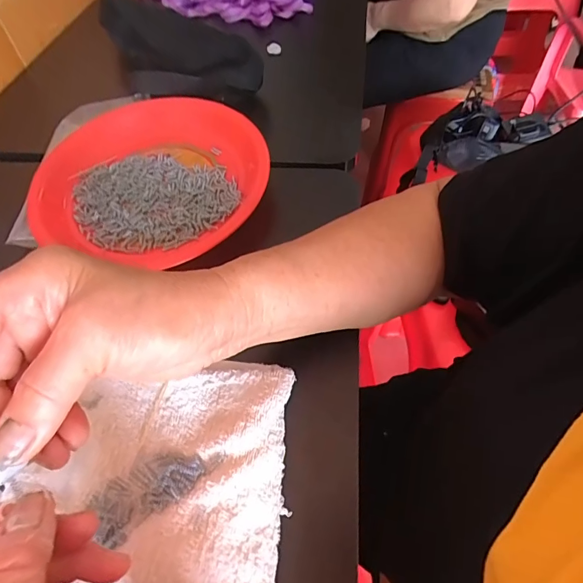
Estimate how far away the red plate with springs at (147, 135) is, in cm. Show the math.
Edges: (30, 183), (268, 183)
Real size ≈ 23.3 cm
Apparent size = 268 - 30 = 238 px
Focal length ≈ 410 px
Distance from the camera = focal length * real size / apparent size = 410 * 23.3 / 238 = 40.1 cm
